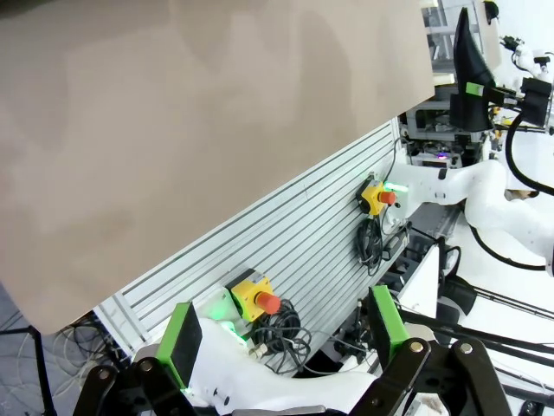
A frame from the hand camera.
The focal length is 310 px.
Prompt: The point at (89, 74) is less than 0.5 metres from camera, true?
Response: yep

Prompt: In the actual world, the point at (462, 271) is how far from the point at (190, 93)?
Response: About 3409 millimetres, straight-line.

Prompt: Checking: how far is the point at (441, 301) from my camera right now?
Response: Somewhere near 2537 millimetres.

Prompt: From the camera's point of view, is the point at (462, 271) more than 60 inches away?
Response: yep

